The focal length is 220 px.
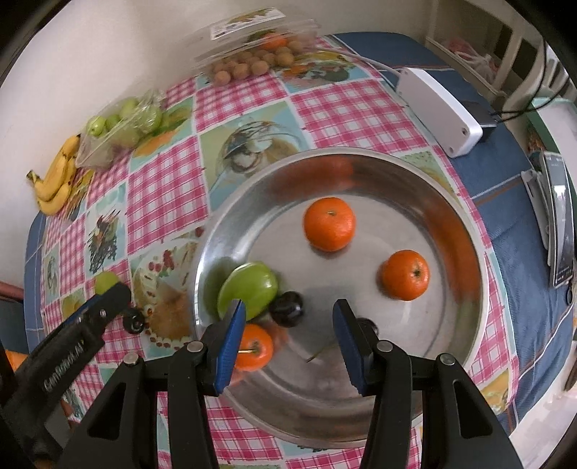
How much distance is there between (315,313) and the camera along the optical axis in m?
0.168

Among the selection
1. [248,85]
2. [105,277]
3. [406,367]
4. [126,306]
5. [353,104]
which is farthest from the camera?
[248,85]

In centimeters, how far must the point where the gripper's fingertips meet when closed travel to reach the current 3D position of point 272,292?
2.9

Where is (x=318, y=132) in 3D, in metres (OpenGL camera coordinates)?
(0.033, 0.120, -0.207)

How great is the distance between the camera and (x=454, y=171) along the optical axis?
0.568ft

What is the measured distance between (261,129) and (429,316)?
0.248 m

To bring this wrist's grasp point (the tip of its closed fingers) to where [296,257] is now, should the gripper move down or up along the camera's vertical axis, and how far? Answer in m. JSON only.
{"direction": "up", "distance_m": 0.029}

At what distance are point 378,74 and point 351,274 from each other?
0.898ft

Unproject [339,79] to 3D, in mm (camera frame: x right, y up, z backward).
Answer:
(67, 218, -221)

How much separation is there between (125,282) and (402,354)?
27.5 centimetres

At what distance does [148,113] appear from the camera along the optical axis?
0.225m

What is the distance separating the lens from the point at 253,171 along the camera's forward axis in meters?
0.209

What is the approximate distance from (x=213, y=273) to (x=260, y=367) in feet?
0.267

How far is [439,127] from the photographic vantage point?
0.558 ft

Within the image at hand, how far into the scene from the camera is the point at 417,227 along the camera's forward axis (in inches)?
6.44

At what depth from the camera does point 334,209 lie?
151 millimetres

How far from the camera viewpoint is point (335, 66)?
0.232 metres

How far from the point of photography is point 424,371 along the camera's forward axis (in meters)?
0.063

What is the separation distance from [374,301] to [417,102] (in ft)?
0.740

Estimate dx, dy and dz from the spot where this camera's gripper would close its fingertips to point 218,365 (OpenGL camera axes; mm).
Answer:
(-26, -6, 60)

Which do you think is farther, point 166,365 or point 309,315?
point 309,315

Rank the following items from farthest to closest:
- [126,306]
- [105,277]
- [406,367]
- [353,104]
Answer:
[353,104]
[105,277]
[126,306]
[406,367]

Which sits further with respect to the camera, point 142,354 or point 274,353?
point 142,354

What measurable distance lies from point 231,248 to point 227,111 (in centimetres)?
18.5

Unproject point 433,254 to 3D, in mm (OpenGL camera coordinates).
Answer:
(122, -6, -156)

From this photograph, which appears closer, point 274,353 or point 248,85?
point 274,353

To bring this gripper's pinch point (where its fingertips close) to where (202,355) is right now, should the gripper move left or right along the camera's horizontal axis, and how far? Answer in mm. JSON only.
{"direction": "left", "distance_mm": 33}
